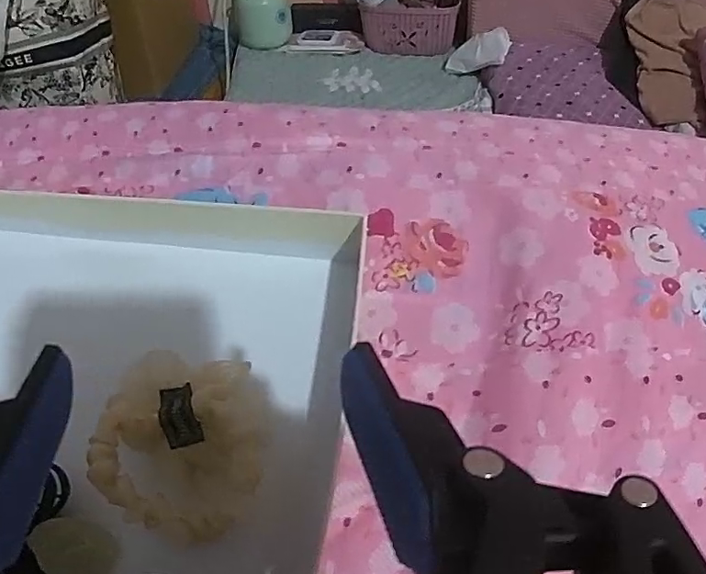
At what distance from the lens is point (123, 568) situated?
188mm

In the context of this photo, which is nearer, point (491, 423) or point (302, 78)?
point (491, 423)

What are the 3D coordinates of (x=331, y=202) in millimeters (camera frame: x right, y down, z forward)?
(-11, -46, 305)

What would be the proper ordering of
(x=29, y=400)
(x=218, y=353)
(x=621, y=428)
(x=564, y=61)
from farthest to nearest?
(x=564, y=61) → (x=218, y=353) → (x=621, y=428) → (x=29, y=400)

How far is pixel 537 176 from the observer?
0.314 m

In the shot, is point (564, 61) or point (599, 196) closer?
point (599, 196)

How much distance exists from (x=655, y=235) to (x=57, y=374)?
29.9 cm

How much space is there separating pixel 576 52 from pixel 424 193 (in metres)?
0.765

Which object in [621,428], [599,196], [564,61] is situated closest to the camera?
[621,428]

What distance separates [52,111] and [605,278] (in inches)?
15.22

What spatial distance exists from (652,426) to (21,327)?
12.06 inches

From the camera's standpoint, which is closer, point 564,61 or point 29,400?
point 29,400

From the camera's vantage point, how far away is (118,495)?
0.189 meters

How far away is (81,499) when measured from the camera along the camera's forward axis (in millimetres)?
204

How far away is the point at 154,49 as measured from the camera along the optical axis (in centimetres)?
86.4

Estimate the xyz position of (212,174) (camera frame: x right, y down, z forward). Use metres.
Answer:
(-0.082, -0.066, 0.321)

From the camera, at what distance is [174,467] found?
20.6cm

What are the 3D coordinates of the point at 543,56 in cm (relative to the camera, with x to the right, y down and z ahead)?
(34.3, -36.8, 87.1)

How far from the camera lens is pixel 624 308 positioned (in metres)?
0.255

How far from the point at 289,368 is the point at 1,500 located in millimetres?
184

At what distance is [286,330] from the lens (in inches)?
10.30

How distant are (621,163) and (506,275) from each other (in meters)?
0.131

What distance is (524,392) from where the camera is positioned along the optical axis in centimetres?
23.4
